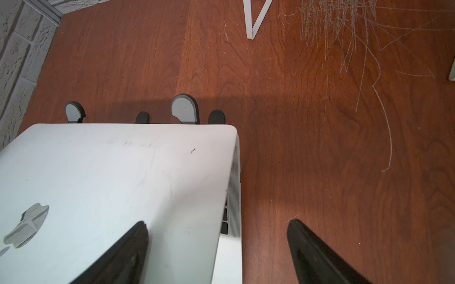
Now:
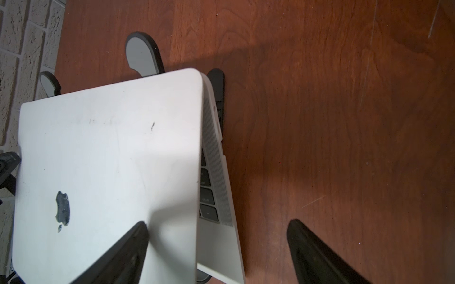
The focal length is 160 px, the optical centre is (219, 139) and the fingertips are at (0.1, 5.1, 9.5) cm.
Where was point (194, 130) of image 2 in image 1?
[228, 158]
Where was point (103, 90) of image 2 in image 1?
[148, 126]
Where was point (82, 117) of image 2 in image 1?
[117, 140]
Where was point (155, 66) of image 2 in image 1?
[195, 117]
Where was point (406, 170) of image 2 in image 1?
[349, 194]
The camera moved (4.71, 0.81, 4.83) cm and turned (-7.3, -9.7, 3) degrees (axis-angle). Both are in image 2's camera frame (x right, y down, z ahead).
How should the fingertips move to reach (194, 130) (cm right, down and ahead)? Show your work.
In image 1: (228, 158)
Lens distortion: small
Corrected for the turn = (228, 158) rotated by (7.3, 9.7, -3) degrees = (256, 136)
Shift in x = 256 − 194 = 62 px
Pixels from centre = 256 − 219 = 37 px
Depth = (focal length × move right − pixels from centre × move ahead) ÷ shift = (160 × 4.71 − 37 × 4.83) ÷ 62 = (753.6 − 178.71) ÷ 62 = 574.89 ÷ 62 = 9.3 cm
Right of the camera = (x − centre x) × depth ÷ focal length = (194 − 219) × 9.3 ÷ 160 = -1.5 cm
Down from the camera = (y − centre y) × depth ÷ focal length = (130 − 139) × 9.3 ÷ 160 = -0.5 cm
From the fingertips = (right, down, depth) − fingertips = (-1.5, -0.5, 9.3) − (0.1, 5.1, 9.5) = (-1.6, -5.6, -0.2) cm
Between the fingers? no
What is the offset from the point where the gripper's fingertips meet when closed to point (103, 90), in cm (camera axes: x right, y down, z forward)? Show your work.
In image 1: (148, 126)
Lens distortion: small
Corrected for the turn = (148, 126) rotated by (7.3, 9.7, -3) degrees = (176, 109)
Shift in x = 176 − 103 = 73 px
Pixels from centre = 176 − 219 = -43 px
Depth = (focal length × move right − pixels from centre × move ahead) ÷ shift = (160 × 4.71 − (-43) × 4.83) ÷ 73 = (753.6 − (-207.69)) ÷ 73 = 961.29 ÷ 73 = 13.2 cm
Right of the camera ≈ -9.6 cm
Down from the camera ≈ -3.8 cm
From the fingertips = (right, down, depth) − fingertips = (-9.6, -3.8, 13.2) − (0.1, 5.1, 9.5) = (-9.7, -8.9, 3.7) cm
Between the fingers? no
